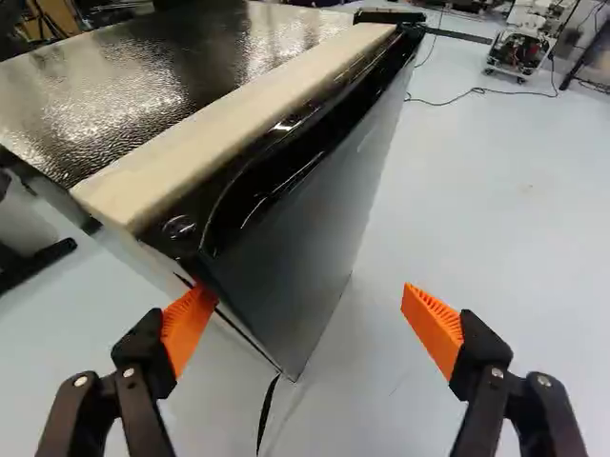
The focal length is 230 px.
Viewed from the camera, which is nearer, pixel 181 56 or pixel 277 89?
pixel 277 89

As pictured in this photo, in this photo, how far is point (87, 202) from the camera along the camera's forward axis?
0.114m

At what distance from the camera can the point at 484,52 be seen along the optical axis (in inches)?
110.36

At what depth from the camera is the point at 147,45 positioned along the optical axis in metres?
0.256

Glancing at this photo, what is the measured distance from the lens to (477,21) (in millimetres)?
3716

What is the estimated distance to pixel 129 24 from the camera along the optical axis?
0.310m

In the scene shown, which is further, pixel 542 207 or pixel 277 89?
pixel 542 207

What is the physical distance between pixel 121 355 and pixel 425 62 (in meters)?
3.415

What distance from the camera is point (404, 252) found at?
1.036 m

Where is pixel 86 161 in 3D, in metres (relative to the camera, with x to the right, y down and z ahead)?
(-0.138, -0.046, 0.134)

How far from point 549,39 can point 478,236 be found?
2.417 metres

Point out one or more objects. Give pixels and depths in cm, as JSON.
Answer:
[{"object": "dark cap", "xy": [390, 16], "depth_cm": 32.1}, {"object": "pale strip", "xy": [230, 119], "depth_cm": 15.8}]

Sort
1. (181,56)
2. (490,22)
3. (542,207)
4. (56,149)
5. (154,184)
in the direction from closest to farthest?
1. (154,184)
2. (56,149)
3. (181,56)
4. (542,207)
5. (490,22)

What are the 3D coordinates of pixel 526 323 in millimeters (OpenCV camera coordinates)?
(825, 332, 867)

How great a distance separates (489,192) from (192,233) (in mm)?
1617

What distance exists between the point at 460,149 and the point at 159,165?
6.146 ft

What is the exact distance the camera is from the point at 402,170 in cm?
138.2

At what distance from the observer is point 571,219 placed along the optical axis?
118.9 centimetres
